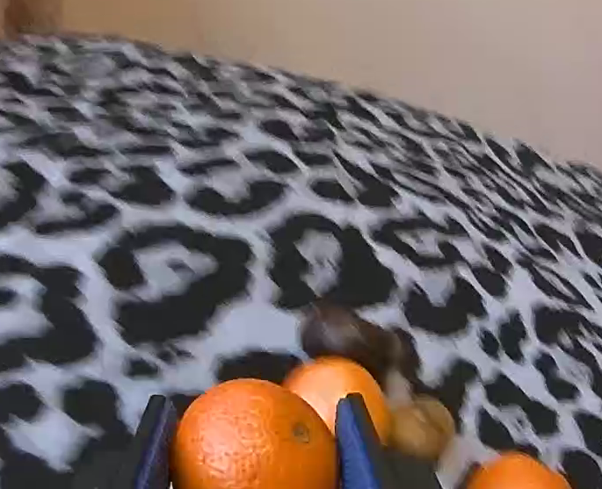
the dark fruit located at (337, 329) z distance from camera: 7.8 inches
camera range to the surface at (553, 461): 8.0 inches
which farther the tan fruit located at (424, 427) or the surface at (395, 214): the surface at (395, 214)
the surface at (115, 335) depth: 7.8 inches
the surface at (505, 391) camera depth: 9.1 inches
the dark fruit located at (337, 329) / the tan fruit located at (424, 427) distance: 1.9 inches
